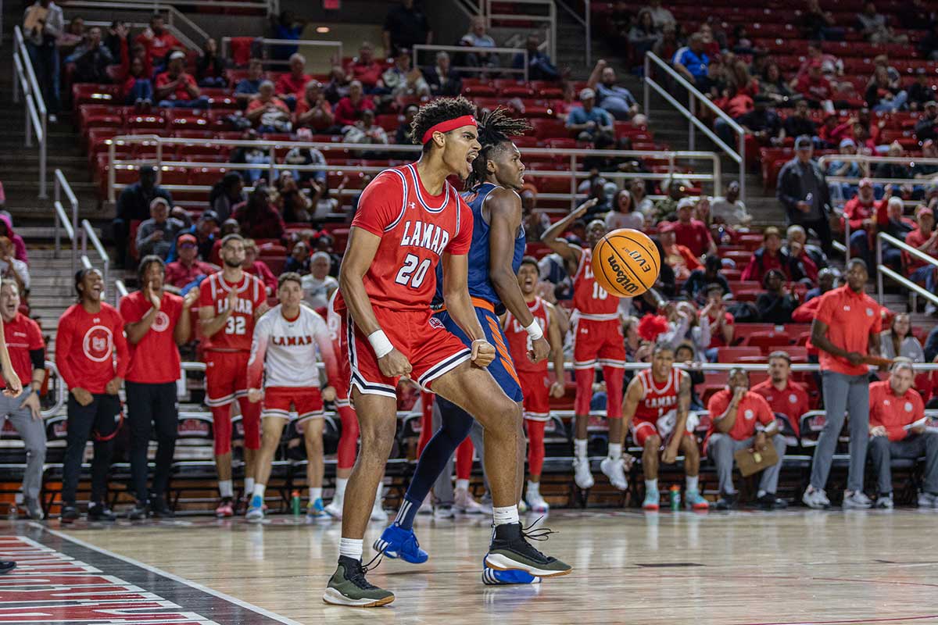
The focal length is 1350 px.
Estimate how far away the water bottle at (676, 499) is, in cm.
1161.7
